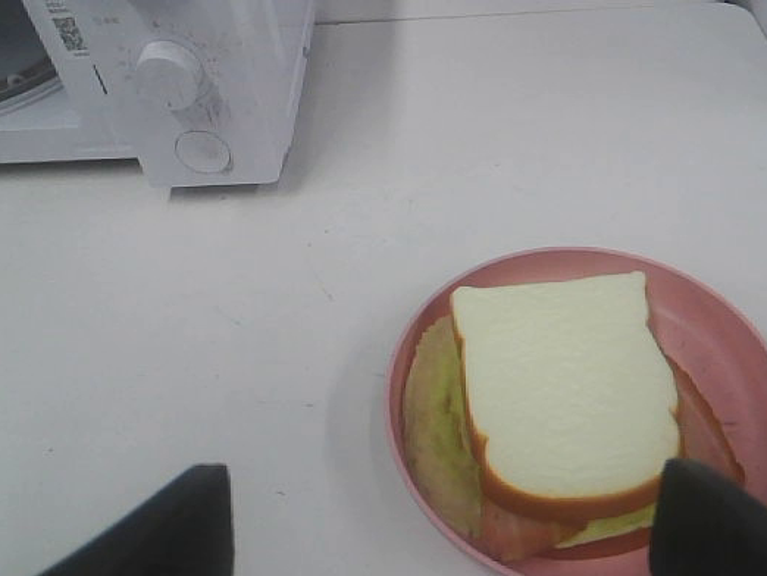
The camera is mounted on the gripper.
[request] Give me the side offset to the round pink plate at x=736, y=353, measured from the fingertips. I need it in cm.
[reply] right by 17.0cm
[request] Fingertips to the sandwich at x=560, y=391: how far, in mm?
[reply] 244mm
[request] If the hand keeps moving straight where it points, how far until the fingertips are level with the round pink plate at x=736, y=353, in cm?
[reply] 27.3cm
